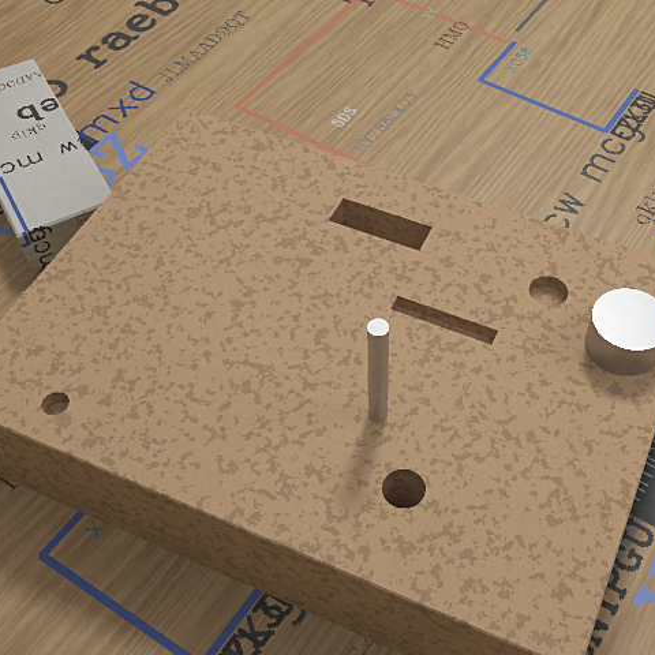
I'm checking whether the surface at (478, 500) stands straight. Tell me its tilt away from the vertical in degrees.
90°.

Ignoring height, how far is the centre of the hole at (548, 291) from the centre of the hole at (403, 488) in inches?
3.1 inches.

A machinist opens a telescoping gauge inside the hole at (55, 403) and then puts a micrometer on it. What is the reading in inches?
0.3 inches.

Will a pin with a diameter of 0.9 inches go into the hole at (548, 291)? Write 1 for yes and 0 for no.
0

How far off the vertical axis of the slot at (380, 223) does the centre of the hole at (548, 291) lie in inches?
2.3 inches.

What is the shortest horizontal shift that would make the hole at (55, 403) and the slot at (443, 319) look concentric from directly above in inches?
4.4 inches.

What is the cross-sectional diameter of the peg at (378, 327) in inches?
0.2 inches.

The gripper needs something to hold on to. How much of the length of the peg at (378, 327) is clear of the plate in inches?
1.5 inches.

